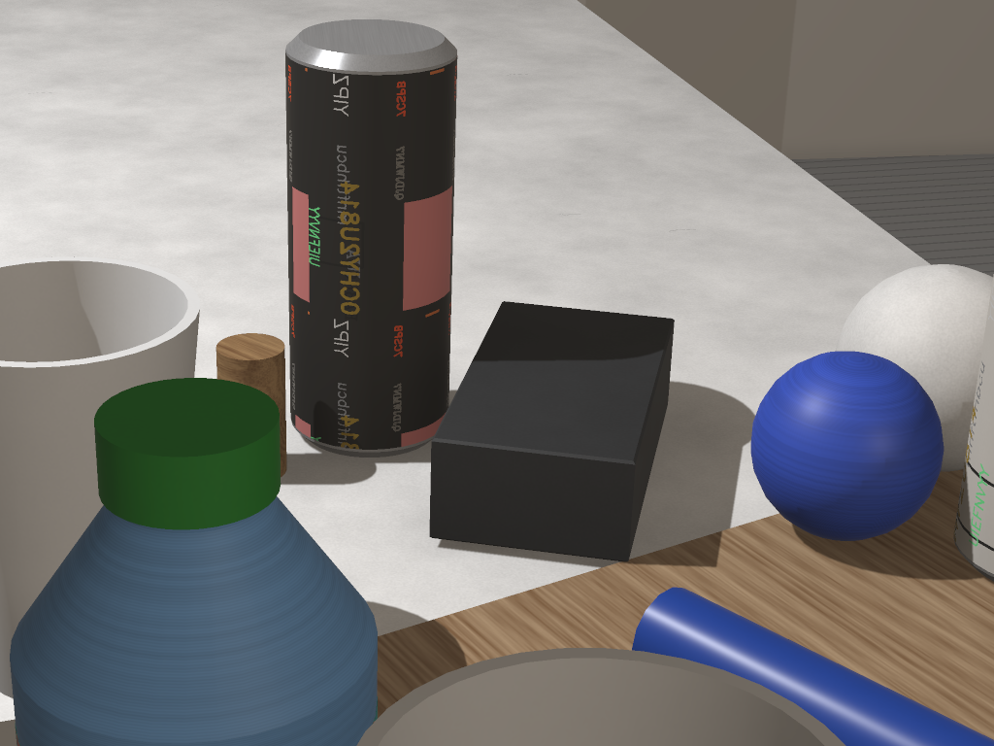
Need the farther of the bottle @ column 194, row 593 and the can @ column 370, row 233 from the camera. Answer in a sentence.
I'd go with the can.

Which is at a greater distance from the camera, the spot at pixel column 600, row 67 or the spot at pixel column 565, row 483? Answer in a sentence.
The spot at pixel column 600, row 67 is further away.

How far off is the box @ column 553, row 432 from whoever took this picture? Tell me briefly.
About 539 mm from the camera.

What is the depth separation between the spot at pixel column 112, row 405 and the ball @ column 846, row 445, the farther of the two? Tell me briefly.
Roughly 218 mm.

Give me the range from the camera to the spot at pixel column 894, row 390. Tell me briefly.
528 mm or so.

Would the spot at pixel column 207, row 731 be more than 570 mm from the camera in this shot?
No

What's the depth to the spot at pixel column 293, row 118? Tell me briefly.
Close to 563 mm.

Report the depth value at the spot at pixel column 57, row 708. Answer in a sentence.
Its depth is about 295 mm.

